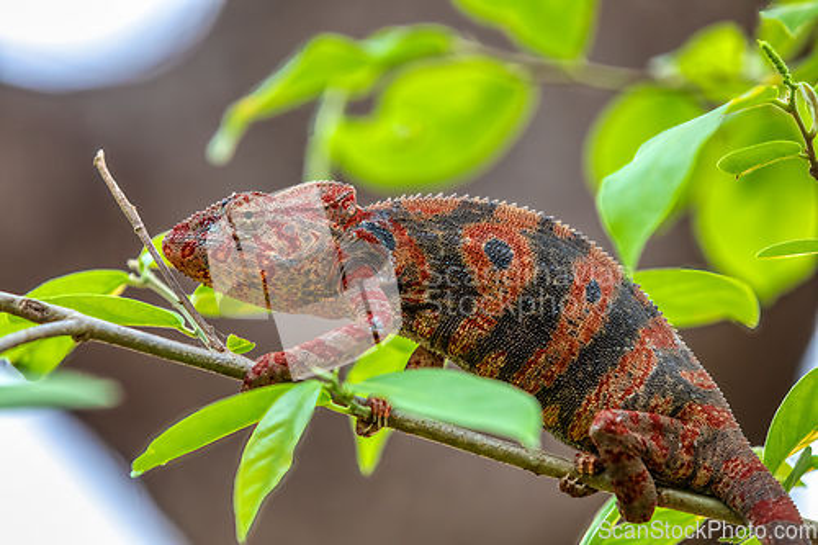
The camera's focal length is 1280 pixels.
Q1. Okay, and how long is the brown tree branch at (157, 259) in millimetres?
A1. 60

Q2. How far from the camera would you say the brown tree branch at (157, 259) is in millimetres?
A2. 336

